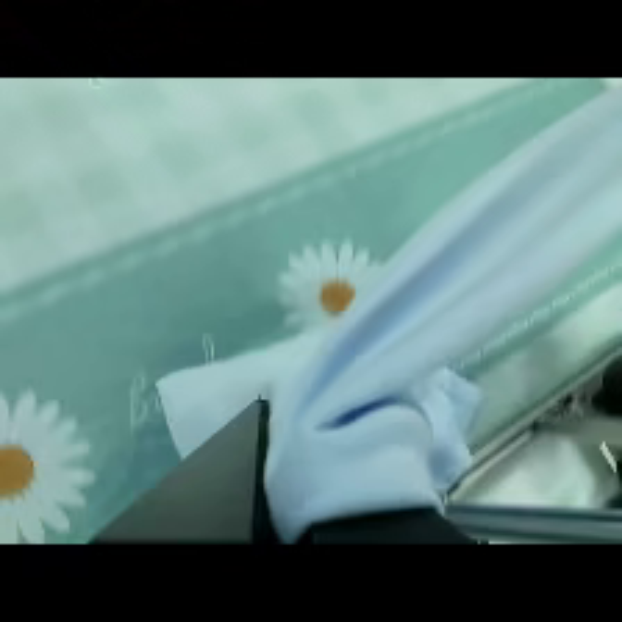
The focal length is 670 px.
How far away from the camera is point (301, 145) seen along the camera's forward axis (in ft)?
2.20

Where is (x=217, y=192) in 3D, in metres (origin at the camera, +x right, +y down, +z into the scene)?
(-0.067, -0.120, 0.622)

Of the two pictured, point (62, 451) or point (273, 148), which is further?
point (273, 148)

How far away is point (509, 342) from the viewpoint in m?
0.67

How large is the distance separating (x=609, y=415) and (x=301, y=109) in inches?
17.45

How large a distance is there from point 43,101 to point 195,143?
139 millimetres

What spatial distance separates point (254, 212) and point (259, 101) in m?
0.13

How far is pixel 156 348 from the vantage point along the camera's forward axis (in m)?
0.55

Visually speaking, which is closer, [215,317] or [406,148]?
[215,317]

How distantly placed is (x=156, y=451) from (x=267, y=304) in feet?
0.54

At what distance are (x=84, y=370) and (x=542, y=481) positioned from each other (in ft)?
1.42

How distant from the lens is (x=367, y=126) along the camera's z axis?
708 mm

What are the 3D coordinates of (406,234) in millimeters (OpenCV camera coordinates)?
(119, -88, 677)

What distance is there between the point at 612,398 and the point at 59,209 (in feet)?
1.84

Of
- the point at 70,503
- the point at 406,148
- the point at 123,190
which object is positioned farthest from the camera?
the point at 406,148

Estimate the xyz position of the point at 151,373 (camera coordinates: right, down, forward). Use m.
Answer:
(-0.112, 0.042, 0.541)

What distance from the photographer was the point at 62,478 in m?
0.49

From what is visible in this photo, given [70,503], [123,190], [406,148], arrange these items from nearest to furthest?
1. [70,503]
2. [123,190]
3. [406,148]

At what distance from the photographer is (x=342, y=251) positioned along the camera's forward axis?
0.65 metres

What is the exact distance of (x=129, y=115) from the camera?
0.62m

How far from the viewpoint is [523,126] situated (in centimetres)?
77.8

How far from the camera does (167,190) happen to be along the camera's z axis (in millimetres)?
605

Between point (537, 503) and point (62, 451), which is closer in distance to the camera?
point (62, 451)
